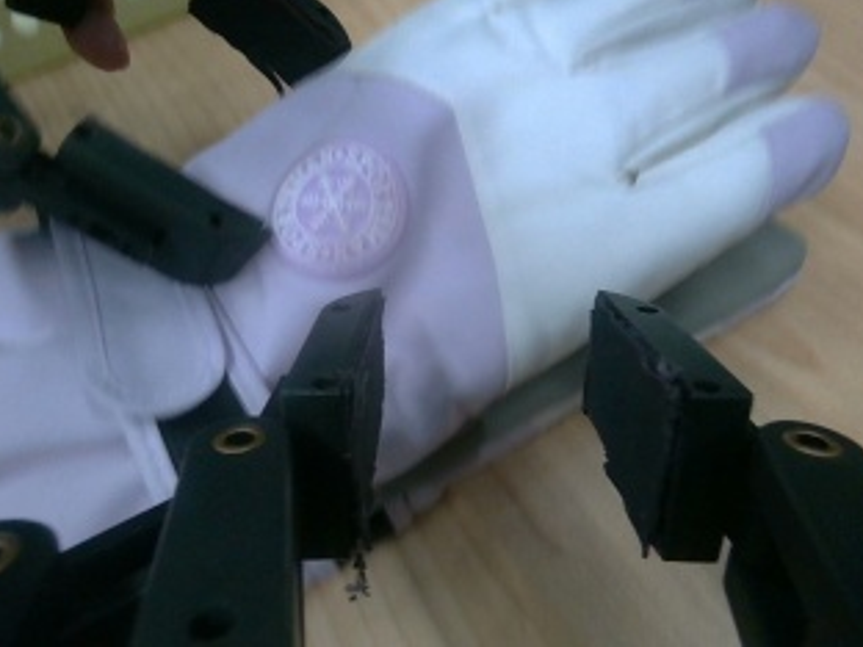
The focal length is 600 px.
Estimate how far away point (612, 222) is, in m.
0.129
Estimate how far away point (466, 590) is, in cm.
14.8
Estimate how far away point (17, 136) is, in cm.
10.4
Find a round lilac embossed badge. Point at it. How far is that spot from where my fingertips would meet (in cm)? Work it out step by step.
Where the fingertips would meet: pixel (475, 349), depth ≈ 11.2 cm
Round lilac embossed badge: pixel (341, 203), depth ≈ 12.4 cm
Forward = object depth − fingertip depth = 12.4 − 11.2 = 1.2 cm
Right of the fingertips ≈ -2.7 cm
Down from the fingertips ≈ -2.9 cm
Straight-line distance = √(forward² + right² + down²) = √(1.2² + (-2.7)² + (-2.9)²) = 4.1 cm
